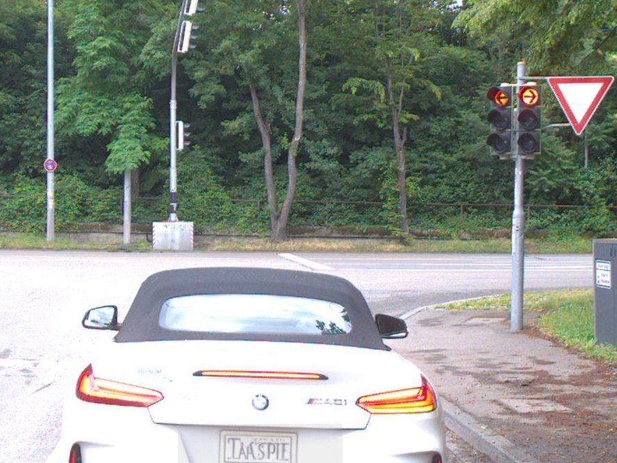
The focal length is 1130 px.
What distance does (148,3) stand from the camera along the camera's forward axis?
40449 millimetres

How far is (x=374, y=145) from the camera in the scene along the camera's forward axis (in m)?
44.6

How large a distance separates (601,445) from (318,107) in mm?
34578

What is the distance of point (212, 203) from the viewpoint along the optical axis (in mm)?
41151

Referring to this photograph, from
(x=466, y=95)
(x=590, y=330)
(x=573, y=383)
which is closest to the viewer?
(x=573, y=383)

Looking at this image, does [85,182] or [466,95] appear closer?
[85,182]

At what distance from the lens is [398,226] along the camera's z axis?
135 feet

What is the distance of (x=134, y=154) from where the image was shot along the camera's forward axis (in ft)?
128

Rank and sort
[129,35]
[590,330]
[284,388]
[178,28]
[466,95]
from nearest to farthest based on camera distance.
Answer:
[284,388], [590,330], [178,28], [129,35], [466,95]

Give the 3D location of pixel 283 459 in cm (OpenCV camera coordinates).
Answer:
(-11, 92, 479)

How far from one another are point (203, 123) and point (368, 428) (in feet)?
130

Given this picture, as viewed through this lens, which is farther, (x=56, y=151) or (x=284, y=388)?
(x=56, y=151)

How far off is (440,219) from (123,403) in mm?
37871

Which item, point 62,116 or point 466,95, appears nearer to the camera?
point 62,116

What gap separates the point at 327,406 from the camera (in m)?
4.78

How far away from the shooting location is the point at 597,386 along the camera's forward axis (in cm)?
1074

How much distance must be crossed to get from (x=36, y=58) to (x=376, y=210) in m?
15.3

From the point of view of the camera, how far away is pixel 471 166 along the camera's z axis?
42.3 metres

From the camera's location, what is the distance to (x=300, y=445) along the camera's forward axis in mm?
4798

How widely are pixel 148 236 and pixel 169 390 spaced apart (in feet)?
119

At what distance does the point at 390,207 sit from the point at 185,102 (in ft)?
31.3

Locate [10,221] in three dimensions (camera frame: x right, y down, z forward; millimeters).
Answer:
(-10791, -350, 40180)

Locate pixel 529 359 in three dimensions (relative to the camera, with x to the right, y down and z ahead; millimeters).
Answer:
(2468, 1364, 12786)
